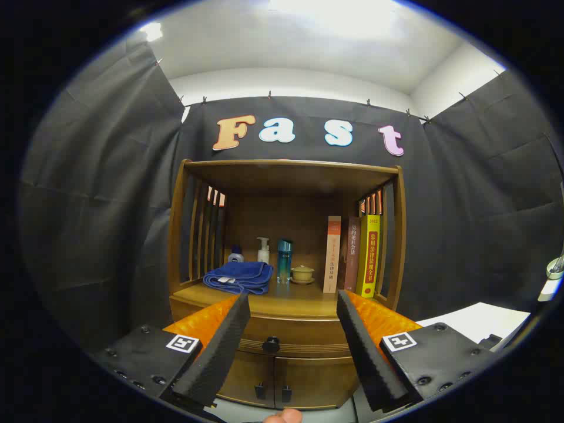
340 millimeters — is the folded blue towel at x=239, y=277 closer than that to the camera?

No

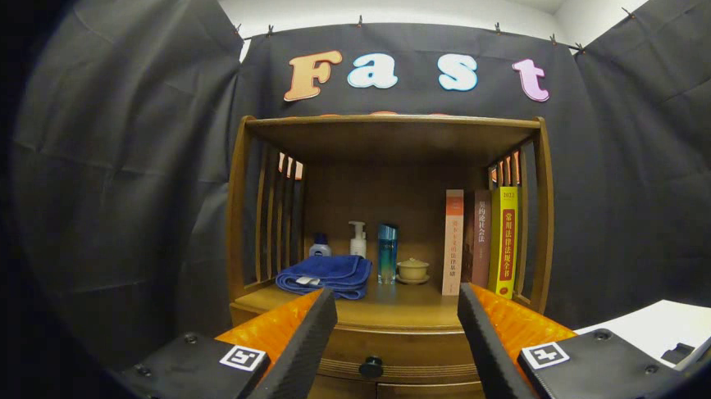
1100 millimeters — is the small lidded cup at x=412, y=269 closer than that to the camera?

Yes

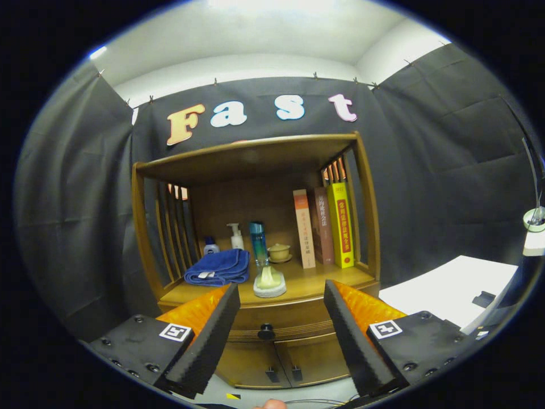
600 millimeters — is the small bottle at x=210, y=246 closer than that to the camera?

No

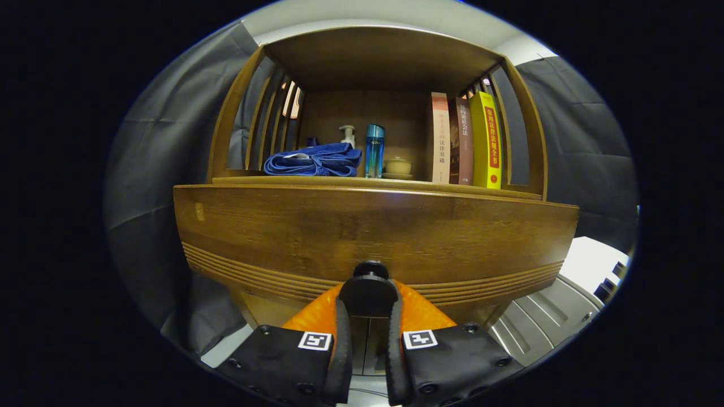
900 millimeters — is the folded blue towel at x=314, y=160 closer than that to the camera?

Yes

